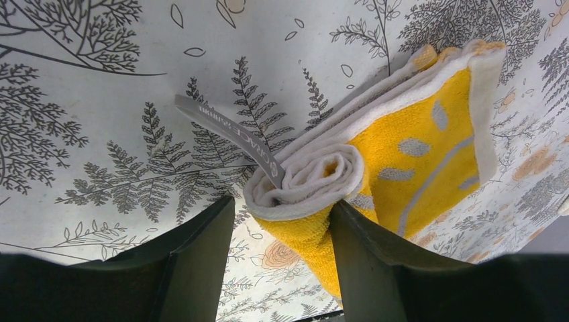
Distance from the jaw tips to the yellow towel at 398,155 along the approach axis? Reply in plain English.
In the gripper's forward direction, the gap from the tips to the yellow towel at 398,155 measures 0.022 m.
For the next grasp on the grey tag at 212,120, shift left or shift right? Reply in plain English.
Horizontally, the grey tag at 212,120 is offset from the gripper to the left.
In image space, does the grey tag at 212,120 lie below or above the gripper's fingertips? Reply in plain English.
In the photo, the grey tag at 212,120 is above the gripper's fingertips.
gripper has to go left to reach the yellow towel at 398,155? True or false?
false
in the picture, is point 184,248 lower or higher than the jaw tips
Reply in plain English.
Point 184,248 is lower in the picture.
